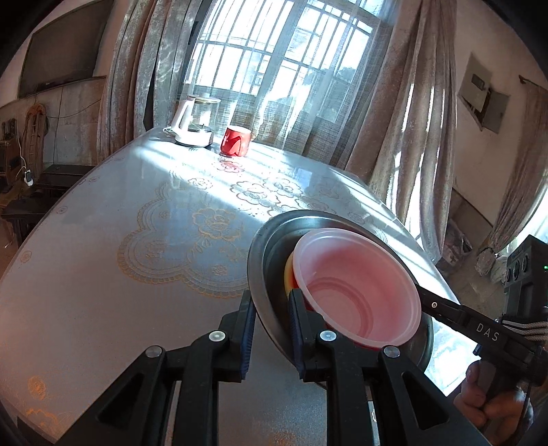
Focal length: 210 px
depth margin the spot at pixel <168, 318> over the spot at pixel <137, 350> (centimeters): 4.1
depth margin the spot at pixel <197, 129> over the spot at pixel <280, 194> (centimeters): 8.1
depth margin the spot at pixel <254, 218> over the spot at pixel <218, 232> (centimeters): 6.4
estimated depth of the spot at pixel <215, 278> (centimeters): 25.8
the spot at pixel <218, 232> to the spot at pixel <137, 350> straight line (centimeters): 21.7
